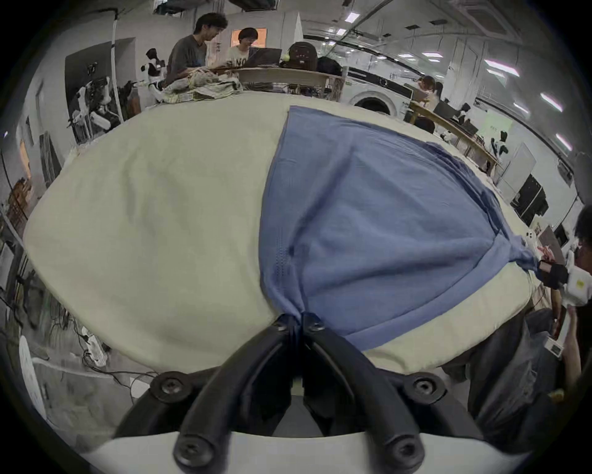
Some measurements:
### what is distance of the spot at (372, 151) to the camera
About 10.1 inches.

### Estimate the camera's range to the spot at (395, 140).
About 12.9 inches.

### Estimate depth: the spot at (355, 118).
About 17.2 inches.

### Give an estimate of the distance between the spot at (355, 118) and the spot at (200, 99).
About 22.3 inches.

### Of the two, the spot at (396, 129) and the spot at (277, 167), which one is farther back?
The spot at (396, 129).

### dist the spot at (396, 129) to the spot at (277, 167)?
About 23.0 inches.

